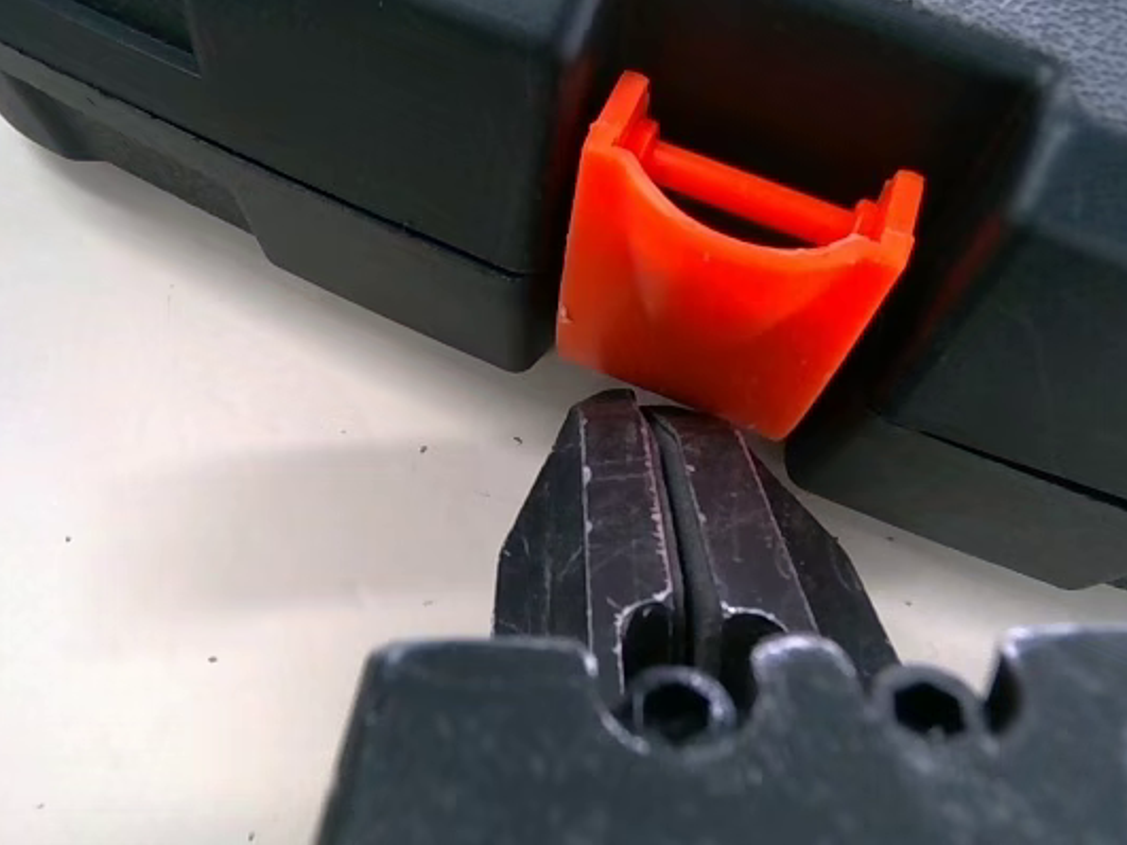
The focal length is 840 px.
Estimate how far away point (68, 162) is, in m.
0.121
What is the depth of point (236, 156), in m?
0.093
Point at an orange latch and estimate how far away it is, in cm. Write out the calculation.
Pixel: (731, 298)
Opposite edges: (571, 208), (875, 316)
Span in pixels = sqrt((875 - 571)^2 + (316 - 208)^2) = 323 px
Physical span ≈ 2.6 cm
Distance from the camera = focal length * physical span / span in pixels = 840 * 2.6 / 323 = 6.8 cm
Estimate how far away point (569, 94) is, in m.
0.064
